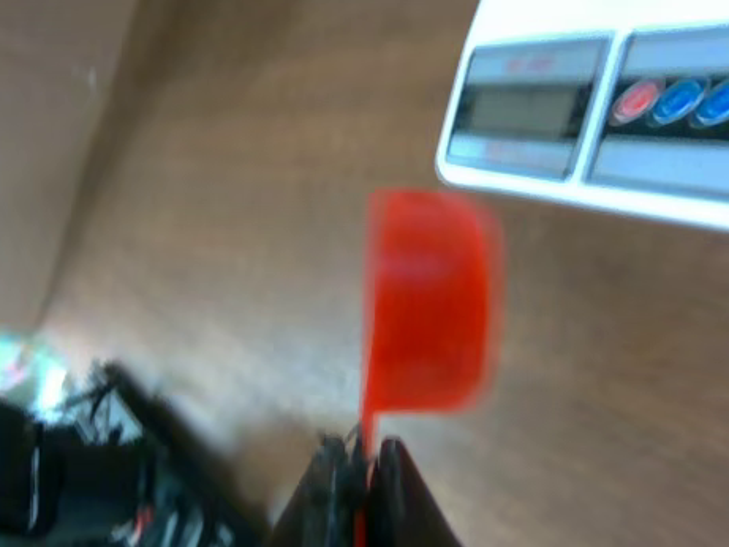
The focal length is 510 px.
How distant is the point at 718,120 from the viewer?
0.535 feet

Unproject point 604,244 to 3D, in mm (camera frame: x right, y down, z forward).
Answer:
(94, -11, 200)

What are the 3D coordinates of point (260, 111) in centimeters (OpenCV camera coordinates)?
(-8.8, -13.7, 43.3)

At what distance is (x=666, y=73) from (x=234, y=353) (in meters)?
0.310

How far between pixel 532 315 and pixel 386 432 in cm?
9.6

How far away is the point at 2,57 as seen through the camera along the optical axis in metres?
0.725

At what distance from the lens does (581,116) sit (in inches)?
7.82

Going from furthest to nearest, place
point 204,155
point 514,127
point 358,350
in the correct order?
point 204,155 → point 358,350 → point 514,127

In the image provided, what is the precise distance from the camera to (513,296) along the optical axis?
0.735 ft

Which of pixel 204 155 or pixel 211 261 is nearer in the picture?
pixel 211 261

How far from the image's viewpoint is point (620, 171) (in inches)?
7.29

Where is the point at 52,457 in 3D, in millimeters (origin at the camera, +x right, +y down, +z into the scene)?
(-198, 117, 326)

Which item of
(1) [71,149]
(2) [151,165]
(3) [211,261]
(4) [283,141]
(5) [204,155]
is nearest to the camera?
(4) [283,141]

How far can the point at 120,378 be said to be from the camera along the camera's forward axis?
0.508m

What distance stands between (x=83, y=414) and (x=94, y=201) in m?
0.371

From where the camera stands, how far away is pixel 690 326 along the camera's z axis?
6.80 inches

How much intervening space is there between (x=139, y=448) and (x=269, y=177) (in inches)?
8.62

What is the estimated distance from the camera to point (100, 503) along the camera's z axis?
0.330 m

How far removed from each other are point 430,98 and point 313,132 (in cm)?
10.7

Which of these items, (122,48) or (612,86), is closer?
(612,86)

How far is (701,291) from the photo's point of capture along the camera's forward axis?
17.3cm

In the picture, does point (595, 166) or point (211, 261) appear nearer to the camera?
point (595, 166)
